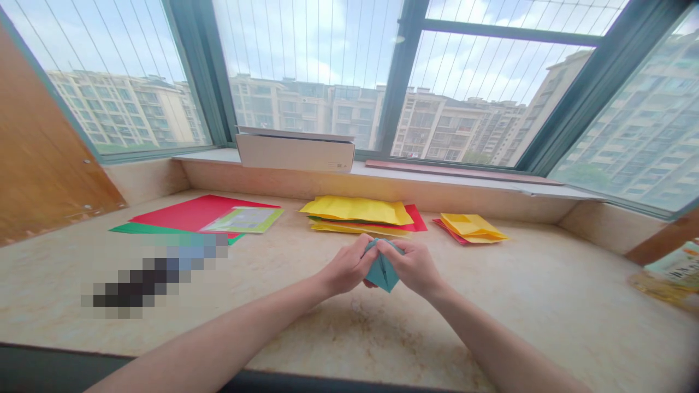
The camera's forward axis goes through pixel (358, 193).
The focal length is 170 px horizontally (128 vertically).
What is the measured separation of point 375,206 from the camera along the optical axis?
57.7cm

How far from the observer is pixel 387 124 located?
76.3cm

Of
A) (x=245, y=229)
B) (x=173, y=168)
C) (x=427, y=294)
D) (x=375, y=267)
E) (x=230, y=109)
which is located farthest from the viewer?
(x=230, y=109)

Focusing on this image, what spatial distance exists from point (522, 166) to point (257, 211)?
49.35 inches

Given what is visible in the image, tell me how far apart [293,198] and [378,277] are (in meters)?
0.529

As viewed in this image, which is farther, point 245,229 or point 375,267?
point 245,229

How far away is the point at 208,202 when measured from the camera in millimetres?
592

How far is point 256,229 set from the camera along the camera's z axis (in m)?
0.463

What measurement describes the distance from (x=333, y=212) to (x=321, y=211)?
36 mm

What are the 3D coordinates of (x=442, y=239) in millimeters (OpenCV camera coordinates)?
(247, 179, 506)

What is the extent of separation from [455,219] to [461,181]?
19.0 cm

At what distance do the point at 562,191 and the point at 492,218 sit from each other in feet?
0.868

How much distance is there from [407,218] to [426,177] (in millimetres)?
261

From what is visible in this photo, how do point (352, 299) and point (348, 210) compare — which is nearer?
point (352, 299)

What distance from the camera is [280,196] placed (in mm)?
695

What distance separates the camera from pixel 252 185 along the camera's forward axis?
664mm

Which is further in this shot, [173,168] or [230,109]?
[230,109]

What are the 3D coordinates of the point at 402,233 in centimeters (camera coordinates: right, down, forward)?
(12.0, 14.5, 47.4)

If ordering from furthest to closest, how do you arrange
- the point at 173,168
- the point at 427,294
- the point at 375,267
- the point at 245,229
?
the point at 173,168 > the point at 245,229 > the point at 375,267 > the point at 427,294

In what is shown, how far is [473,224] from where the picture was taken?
576 mm

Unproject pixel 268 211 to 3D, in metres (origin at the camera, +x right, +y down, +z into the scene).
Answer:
(-0.293, 0.080, 0.567)

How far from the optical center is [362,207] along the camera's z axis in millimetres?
557

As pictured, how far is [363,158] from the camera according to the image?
82.2 cm
